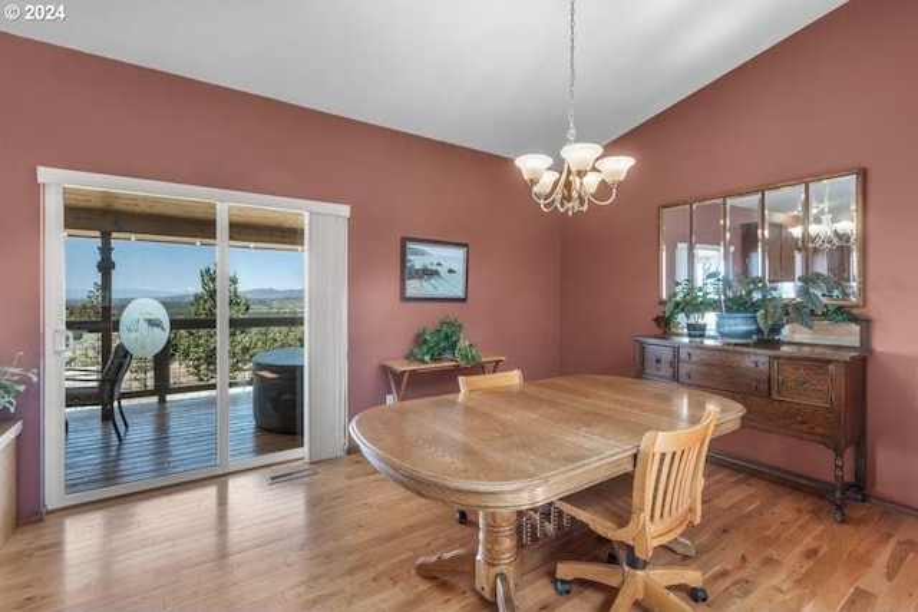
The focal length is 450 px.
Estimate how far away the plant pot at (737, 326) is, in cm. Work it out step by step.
Endpoints: (716, 327), (757, 327)
Actual size ≈ 29.6 cm
Size in the image = 757 - 716 = 41 px
Depth = focal length · actual size / size in the image = 450 · 29.6 / 41 = 324.9 cm
